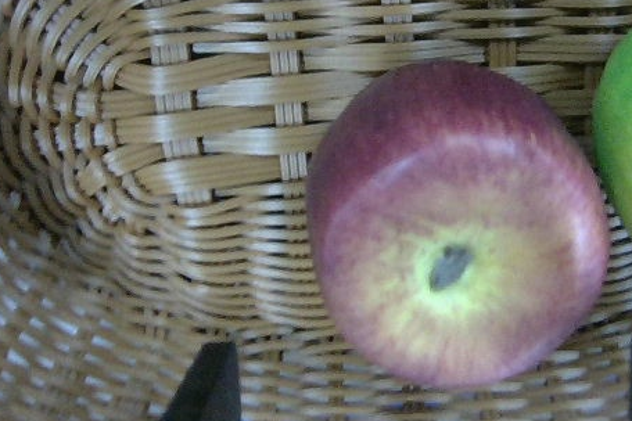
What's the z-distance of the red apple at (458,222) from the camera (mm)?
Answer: It's roughly 139 mm from the lens.
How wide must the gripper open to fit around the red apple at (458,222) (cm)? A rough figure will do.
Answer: I'd estimate 7 cm.
